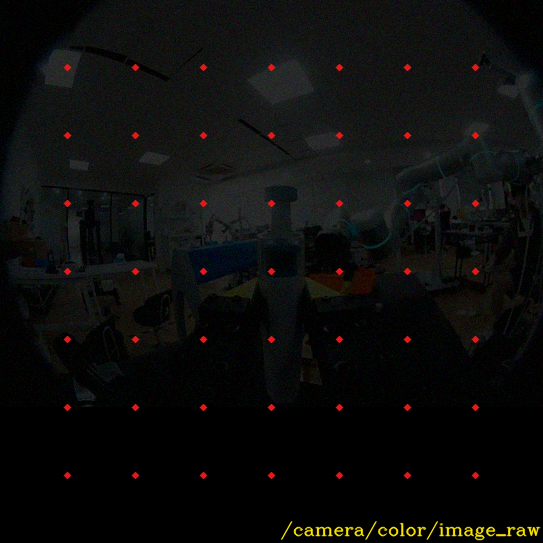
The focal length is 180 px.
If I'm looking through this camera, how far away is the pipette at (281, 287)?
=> 0.09 m or so.
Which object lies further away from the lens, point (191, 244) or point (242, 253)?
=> Point (191, 244) is farther.
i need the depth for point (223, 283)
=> I'd estimate 3.15 m.
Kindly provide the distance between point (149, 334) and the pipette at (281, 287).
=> Looks like 2.12 m.
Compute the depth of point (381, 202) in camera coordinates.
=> It's about 4.82 m away.
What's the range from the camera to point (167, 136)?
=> Maybe 2.38 m.
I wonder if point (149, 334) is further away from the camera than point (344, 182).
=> No.
